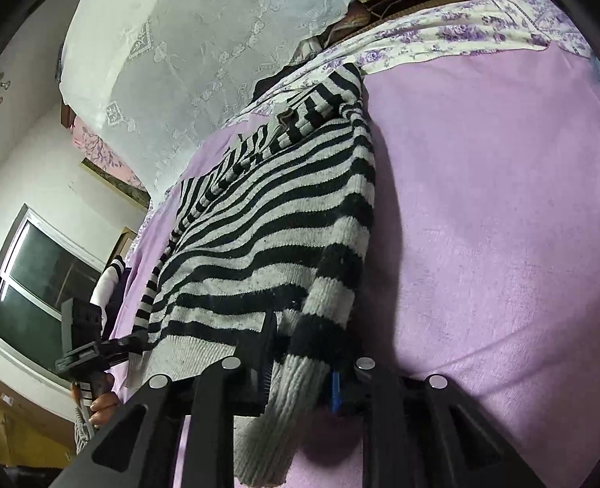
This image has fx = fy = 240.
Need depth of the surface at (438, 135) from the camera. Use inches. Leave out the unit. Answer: 4.9
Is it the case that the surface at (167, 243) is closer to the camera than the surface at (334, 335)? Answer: no
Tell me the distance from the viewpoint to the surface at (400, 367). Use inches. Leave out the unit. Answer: 3.3
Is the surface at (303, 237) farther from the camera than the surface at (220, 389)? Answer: yes
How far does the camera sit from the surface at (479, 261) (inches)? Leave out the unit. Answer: 3.2
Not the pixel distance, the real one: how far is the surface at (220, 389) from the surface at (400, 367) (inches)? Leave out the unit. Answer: 2.7
